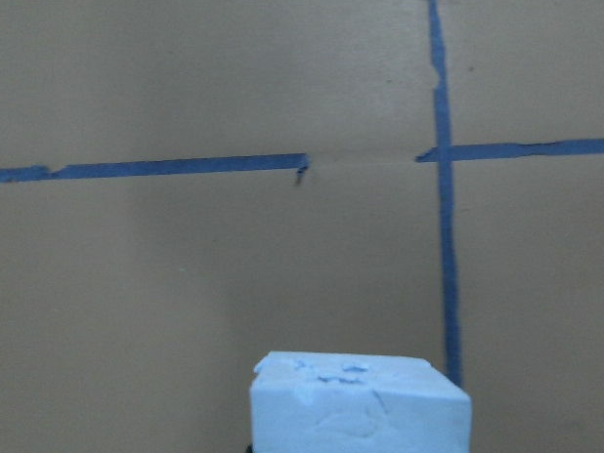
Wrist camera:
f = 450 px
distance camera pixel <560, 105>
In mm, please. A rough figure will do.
296 millimeters
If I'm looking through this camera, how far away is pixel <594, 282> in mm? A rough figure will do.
281 millimeters
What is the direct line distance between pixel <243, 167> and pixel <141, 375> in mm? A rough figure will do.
152 millimeters
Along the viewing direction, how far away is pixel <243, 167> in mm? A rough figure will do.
306 millimeters
